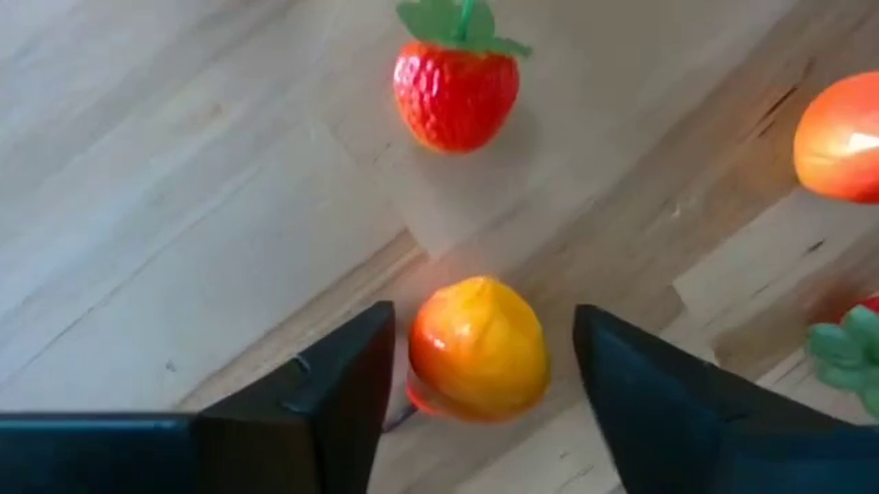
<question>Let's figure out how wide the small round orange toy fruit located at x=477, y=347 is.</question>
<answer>2.9 centimetres</answer>
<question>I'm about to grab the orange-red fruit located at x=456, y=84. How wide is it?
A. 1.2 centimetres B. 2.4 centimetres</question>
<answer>B</answer>
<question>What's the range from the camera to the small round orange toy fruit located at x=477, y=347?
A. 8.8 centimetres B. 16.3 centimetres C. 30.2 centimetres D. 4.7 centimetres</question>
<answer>A</answer>
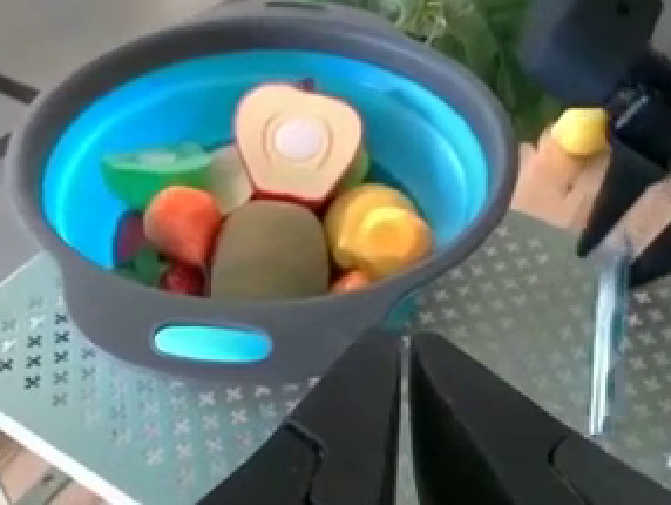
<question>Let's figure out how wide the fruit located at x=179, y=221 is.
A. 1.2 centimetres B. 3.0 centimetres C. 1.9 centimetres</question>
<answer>B</answer>
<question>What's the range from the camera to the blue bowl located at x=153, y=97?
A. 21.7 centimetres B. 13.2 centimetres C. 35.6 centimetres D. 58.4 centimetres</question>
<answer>C</answer>
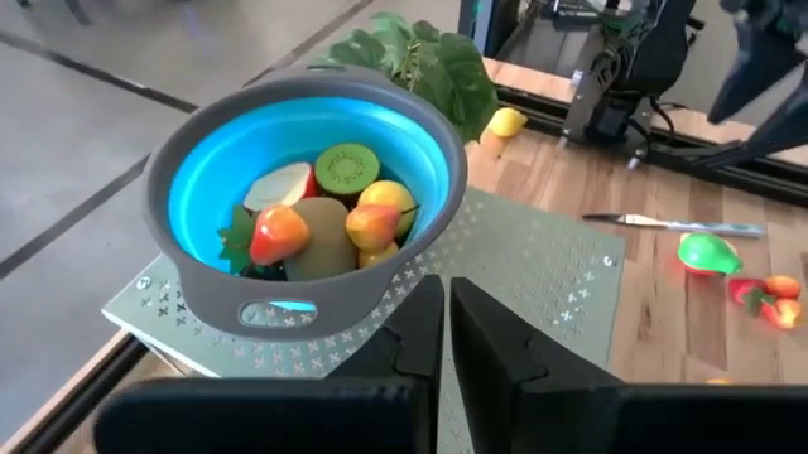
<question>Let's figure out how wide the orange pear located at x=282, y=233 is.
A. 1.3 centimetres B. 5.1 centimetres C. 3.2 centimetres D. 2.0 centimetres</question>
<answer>C</answer>
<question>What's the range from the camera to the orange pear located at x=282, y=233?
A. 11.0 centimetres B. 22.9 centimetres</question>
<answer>B</answer>
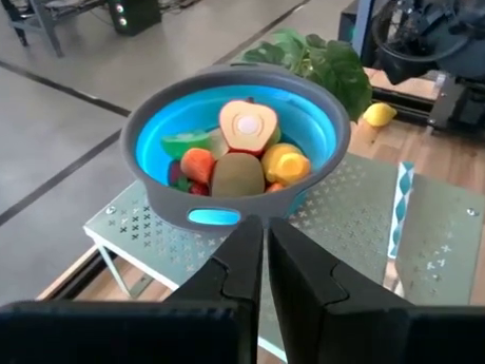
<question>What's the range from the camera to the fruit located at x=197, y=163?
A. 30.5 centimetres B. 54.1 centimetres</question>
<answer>A</answer>
